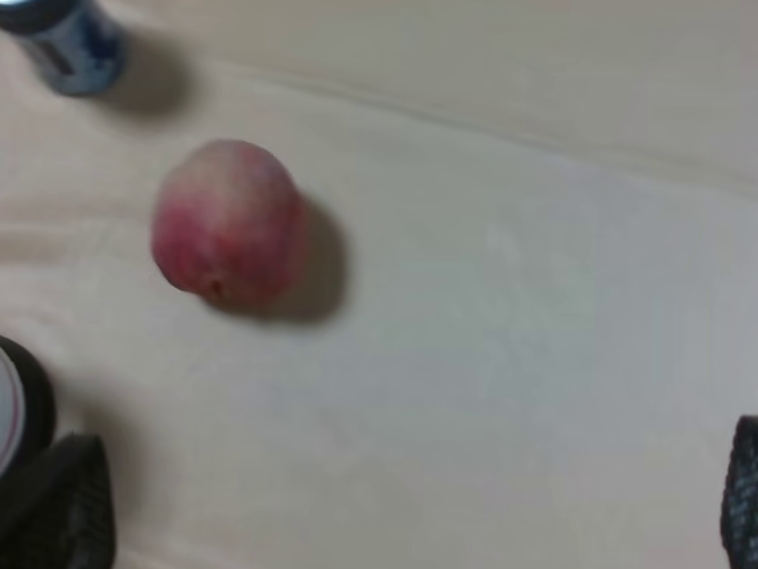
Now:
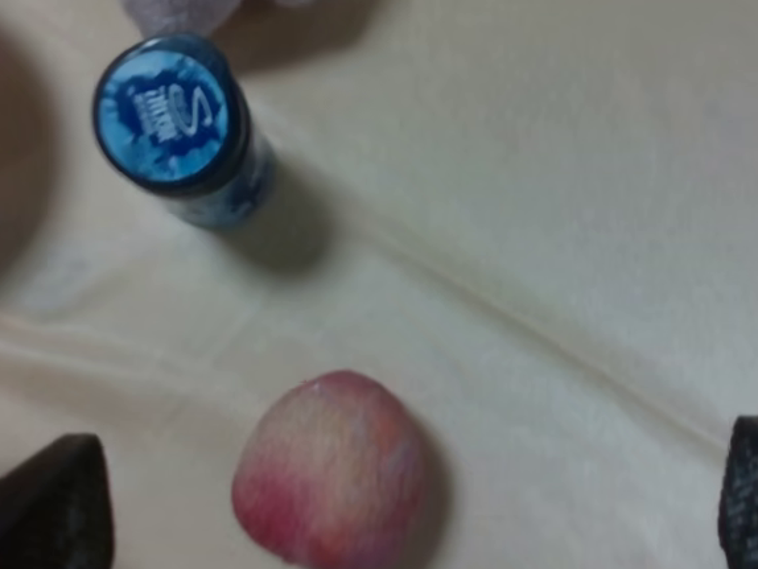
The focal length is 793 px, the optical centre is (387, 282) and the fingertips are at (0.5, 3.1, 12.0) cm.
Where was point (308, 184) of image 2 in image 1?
[159, 46]
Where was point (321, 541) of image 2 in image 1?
[219, 235]
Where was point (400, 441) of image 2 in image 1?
[263, 161]
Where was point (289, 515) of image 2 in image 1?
[190, 224]
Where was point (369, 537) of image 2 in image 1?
[258, 229]
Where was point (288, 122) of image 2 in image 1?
[133, 7]
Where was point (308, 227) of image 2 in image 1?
[167, 78]
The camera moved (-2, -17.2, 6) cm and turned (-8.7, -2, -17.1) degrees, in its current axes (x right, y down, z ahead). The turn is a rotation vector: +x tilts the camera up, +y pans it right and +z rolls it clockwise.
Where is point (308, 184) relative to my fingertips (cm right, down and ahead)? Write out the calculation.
Match in image 1: (159, 46)
Lens distortion: small
Corrected for the turn = (159, 46) rotated by (8.7, 2, 17.1) degrees = (277, -146)
Disparity in y = -146 - 184 = -330 px
Pixels from centre = -146 - 282 = -428 px
Depth = (focal length · move down - pixels from centre · move ahead) / disparity = (793 · (-17.2) - (-428) · 6) / (-330) = (-13639.6 - (-2568)) / (-330) = -11071.6 / (-330) = 33.6 cm
Right of the camera = (x - centre x) · depth / focal length = (308 - 387) · 33.6 / 793 = -3.3 cm
Down from the camera = (y - centre y) · depth / focal length = (184 - 282) · 33.6 / 793 = -4.2 cm
From the fingertips = (right, down, depth) - fingertips = (-3.3, -4.2, 33.6) - (0.5, 3.1, 12.0) = (-3.8, -7.3, 21.6) cm
If I closed now, would that point be between the fingertips? no
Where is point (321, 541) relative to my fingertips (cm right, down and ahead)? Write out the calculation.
Match in image 1: (219, 235)
Lens distortion: small
Corrected for the turn = (219, 235) rotated by (8.7, 2, 17.1) degrees = (283, 70)
Disparity in y = 70 - 541 = -471 px
Pixels from centre = 70 - 282 = -212 px
Depth = (focal length · move down - pixels from centre · move ahead) / disparity = (793 · (-17.2) - (-212) · 6) / (-471) = (-13639.6 - (-1272)) / (-471) = -12367.6 / (-471) = 26.3 cm
Right of the camera = (x - centre x) · depth / focal length = (321 - 387) · 26.3 / 793 = -2.2 cm
Down from the camera = (y - centre y) · depth / focal length = (541 - 282) · 26.3 / 793 = 8.6 cm
From the fingertips = (right, down, depth) - fingertips = (-2.2, 8.6, 26.3) - (0.5, 3.1, 12.0) = (-2.7, 5.5, 14.3) cm
If I closed now, would that point be between the fingertips? no
